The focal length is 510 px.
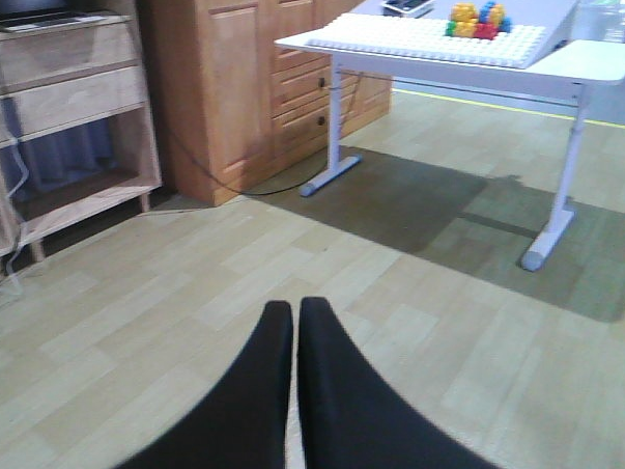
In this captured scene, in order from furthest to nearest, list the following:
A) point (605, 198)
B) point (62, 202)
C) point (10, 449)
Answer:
point (605, 198) > point (62, 202) > point (10, 449)

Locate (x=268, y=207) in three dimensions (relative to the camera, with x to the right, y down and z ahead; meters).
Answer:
(-0.183, -0.115, 2.139)

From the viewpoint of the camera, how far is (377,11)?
1.943m

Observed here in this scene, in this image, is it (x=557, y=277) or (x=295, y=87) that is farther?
(x=295, y=87)

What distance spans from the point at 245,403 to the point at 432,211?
208.0 cm

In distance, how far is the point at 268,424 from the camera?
0.071 metres

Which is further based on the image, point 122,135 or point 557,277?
point 122,135

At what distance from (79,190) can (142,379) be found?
1.014 m

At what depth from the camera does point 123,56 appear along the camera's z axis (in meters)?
1.753

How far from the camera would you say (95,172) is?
2165 millimetres

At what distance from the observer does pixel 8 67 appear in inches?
57.90

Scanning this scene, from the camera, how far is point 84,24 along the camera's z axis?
5.138 feet

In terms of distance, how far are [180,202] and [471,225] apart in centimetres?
119.1

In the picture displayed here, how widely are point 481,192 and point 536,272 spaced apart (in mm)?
600

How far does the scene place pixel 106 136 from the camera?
216.3 centimetres

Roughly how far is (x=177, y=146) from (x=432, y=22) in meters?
1.106

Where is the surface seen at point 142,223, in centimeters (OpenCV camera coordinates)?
(-67.9, -4.3, 202.6)

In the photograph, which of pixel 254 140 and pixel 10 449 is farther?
pixel 254 140

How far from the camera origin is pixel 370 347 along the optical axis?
1.437 m

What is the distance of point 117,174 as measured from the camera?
7.023ft

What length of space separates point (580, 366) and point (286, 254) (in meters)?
0.943

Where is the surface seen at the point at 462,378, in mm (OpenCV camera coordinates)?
(381, 364, 1343)

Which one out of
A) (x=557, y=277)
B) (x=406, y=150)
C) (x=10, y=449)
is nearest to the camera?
(x=10, y=449)
